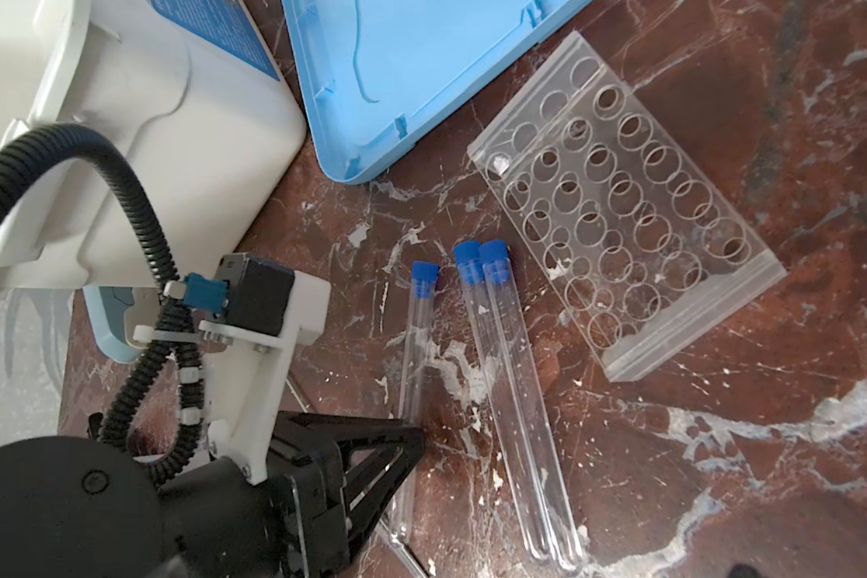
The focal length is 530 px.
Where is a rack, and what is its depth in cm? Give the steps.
Position in the image: (625, 221)
Opposite edges: (526, 82), (704, 334)
Size in the image = √((704 − 526)² + (334 − 82)²) = 309 px
Real size ≈ 13.6 cm
Depth = focal length × real size / size in the image = 530 × 13.6 / 309 = 23.3 cm
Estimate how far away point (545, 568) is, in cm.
26.1
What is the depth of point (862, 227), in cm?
20.0
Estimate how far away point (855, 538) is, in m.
0.192
